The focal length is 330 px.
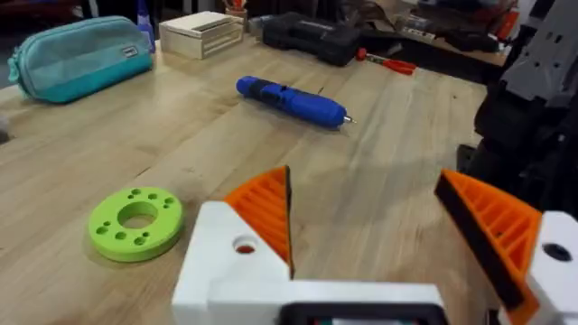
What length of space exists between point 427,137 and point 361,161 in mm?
172

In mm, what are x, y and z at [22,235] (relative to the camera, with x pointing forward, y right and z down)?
(322, -259, 68)

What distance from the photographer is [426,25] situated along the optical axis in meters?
1.268

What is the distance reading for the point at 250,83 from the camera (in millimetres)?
597

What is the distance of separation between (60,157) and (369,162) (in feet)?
1.393

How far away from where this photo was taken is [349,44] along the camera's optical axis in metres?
0.810

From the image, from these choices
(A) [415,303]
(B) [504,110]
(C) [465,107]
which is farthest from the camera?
(C) [465,107]

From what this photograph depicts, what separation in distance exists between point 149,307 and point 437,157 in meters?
0.472

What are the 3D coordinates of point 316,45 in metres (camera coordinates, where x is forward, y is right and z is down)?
(0.816, 0.075, -0.298)

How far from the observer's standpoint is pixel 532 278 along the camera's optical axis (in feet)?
0.427

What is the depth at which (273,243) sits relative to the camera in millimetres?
138

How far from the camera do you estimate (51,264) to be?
30.2 cm

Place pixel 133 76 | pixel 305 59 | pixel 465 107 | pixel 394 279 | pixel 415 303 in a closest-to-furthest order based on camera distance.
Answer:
pixel 415 303
pixel 394 279
pixel 133 76
pixel 465 107
pixel 305 59

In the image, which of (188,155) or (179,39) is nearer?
(188,155)

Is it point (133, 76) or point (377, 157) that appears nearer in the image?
point (377, 157)

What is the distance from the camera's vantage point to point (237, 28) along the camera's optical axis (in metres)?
0.848

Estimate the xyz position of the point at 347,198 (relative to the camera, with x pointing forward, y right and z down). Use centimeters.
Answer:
(43.3, 8.0, 4.3)

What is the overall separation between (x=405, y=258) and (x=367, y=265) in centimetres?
4.8

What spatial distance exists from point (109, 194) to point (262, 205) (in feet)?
0.965

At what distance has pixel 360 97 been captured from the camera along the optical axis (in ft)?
2.278

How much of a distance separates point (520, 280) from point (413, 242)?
0.262 metres

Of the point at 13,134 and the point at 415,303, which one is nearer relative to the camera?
the point at 415,303

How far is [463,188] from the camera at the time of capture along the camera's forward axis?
6.66 inches
